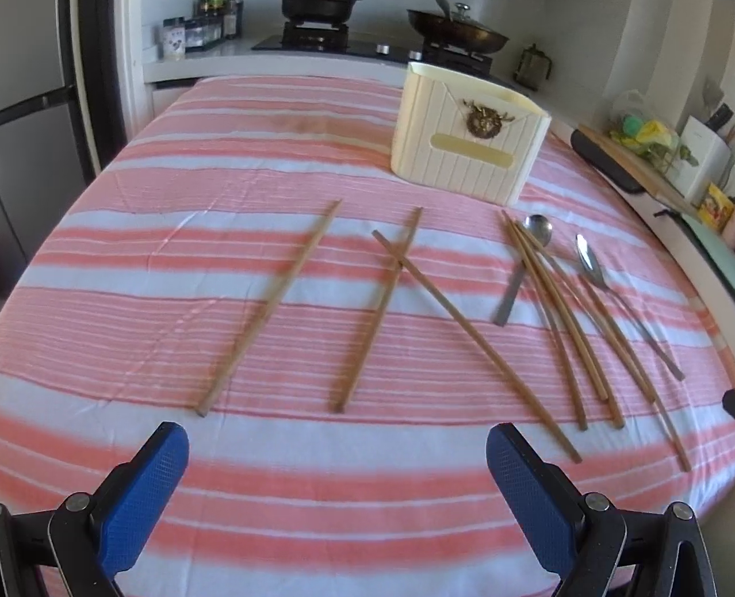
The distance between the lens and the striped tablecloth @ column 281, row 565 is 0.124 m.
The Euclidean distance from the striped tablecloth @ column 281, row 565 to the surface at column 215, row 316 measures 0.155 m.
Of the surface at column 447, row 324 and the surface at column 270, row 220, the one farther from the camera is the surface at column 270, row 220.
